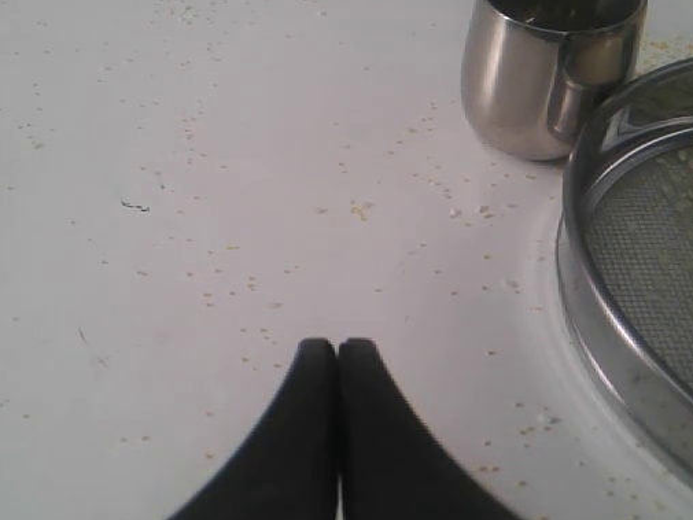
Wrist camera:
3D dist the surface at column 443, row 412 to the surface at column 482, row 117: 5.6 inches.
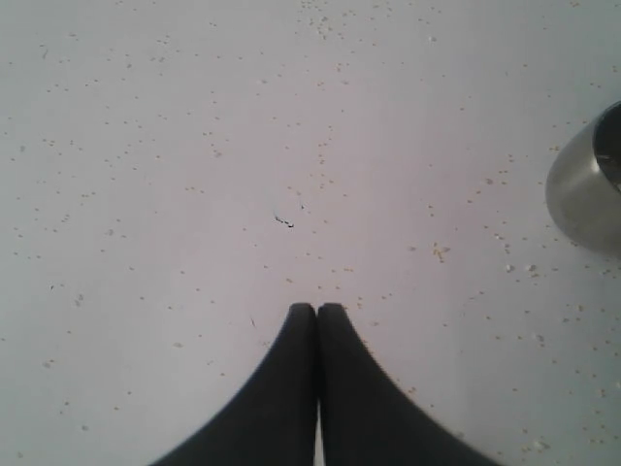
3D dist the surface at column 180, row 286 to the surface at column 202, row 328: 1.3 inches.
